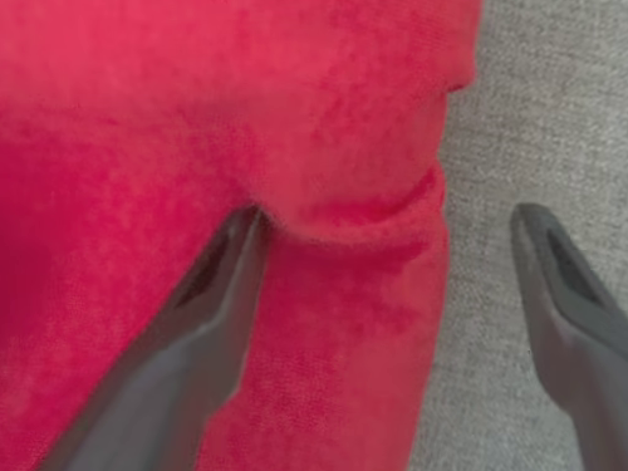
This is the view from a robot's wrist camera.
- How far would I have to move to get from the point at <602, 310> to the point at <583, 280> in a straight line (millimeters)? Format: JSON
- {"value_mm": 6}
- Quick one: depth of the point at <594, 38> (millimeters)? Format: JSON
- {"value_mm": 96}
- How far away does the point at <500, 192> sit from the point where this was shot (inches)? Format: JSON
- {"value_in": 4.1}
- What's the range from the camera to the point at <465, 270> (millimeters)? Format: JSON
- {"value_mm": 106}
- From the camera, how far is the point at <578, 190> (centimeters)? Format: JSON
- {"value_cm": 10.0}
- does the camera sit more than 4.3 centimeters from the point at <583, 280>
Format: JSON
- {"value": true}
